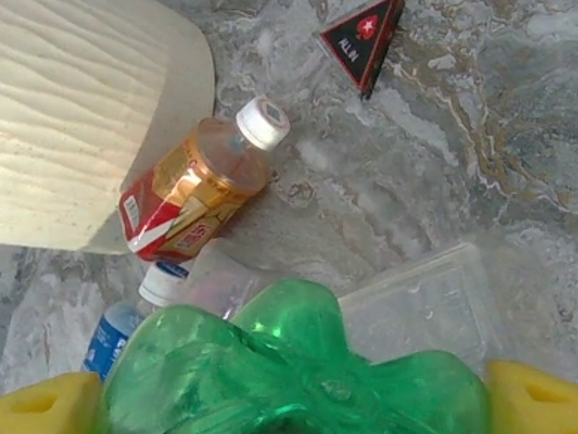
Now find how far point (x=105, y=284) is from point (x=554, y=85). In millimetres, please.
400 mm
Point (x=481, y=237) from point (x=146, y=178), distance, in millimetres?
217 mm
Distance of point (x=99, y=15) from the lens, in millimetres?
384 mm
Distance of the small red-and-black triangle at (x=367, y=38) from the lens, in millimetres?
335 mm
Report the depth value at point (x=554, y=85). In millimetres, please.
257 mm
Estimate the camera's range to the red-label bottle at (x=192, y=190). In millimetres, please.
355 mm
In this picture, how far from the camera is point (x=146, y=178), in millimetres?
381 mm
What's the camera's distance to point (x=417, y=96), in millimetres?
311 mm
